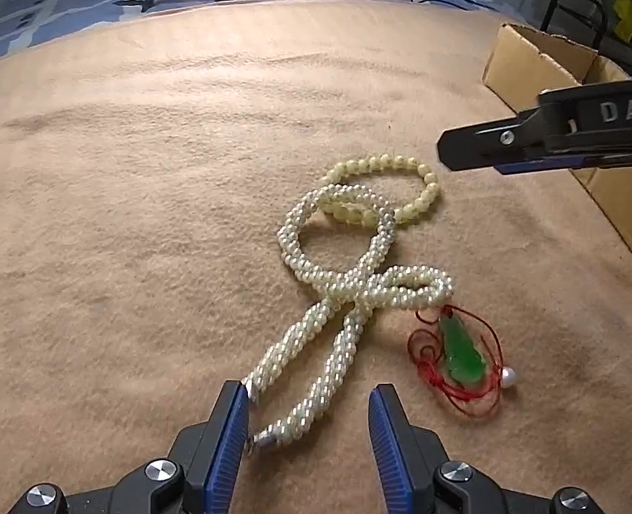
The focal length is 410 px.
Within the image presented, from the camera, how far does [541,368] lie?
157 mm

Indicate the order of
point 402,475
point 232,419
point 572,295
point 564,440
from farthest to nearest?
point 572,295, point 564,440, point 232,419, point 402,475

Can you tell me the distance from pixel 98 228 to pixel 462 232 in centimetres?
18.2

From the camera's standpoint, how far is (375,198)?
0.191 meters

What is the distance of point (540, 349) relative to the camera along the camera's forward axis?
163 mm

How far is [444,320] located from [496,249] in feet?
0.198

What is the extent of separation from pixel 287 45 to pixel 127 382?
298 millimetres

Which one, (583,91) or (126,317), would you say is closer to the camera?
(583,91)

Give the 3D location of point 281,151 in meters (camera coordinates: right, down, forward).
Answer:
(-0.019, -0.060, 0.224)

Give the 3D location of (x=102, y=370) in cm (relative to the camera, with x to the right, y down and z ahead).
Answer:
(-8.1, 4.2, 13.4)

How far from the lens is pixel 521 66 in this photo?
0.276 metres

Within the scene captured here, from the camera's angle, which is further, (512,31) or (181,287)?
(512,31)

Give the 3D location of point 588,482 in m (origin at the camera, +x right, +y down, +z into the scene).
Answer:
(0.118, 0.093, 0.125)

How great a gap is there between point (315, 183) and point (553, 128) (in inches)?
5.01

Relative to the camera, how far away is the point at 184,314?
154 mm

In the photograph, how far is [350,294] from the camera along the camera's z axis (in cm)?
15.9

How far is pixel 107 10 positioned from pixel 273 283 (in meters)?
0.489

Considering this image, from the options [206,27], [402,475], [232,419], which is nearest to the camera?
[402,475]

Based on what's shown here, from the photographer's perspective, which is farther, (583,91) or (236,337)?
(236,337)

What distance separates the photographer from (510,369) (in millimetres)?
149

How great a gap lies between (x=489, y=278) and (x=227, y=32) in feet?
1.004

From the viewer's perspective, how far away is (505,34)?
0.282m

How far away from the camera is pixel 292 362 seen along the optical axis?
0.148 m
